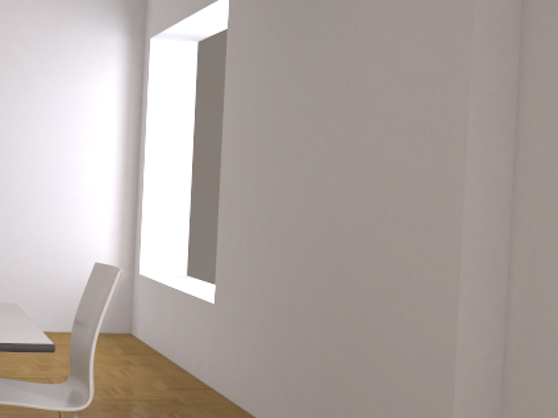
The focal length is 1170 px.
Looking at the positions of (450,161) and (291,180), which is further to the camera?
(291,180)

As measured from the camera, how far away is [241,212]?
22.4 ft

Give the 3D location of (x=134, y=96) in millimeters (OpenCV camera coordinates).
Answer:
(-1200, -941, 9686)

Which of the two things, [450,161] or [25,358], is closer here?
[450,161]

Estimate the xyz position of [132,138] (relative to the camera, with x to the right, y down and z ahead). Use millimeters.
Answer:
(-1222, -589, 9686)

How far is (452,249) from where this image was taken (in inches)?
170

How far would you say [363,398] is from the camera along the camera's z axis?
16.4 feet

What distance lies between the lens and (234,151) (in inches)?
276

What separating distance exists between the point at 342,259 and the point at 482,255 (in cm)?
112

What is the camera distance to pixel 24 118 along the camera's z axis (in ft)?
30.8

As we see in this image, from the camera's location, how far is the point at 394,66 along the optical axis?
16.0 ft

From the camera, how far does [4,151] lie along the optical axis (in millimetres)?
9350

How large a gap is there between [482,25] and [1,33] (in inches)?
233

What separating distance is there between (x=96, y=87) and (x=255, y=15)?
10.4ft

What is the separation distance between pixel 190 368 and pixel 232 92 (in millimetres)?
1930

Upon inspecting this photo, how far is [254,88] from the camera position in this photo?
6.68 meters

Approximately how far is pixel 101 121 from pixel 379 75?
497 centimetres

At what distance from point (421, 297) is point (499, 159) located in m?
0.62

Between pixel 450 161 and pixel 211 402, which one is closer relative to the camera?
pixel 450 161

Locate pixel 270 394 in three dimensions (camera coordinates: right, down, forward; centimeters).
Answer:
(-5, 98, 618)

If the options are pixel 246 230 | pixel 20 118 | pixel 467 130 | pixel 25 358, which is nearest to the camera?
pixel 467 130

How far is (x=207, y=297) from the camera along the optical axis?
303 inches

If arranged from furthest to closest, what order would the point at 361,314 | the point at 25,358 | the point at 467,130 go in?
the point at 25,358 > the point at 361,314 > the point at 467,130
